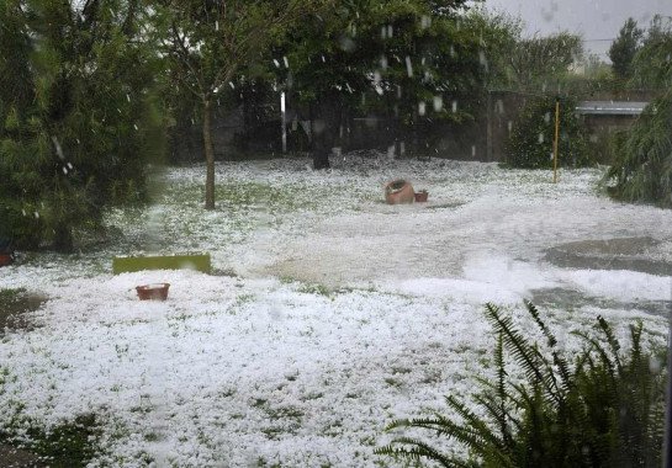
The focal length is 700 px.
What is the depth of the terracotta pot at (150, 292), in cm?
609.4
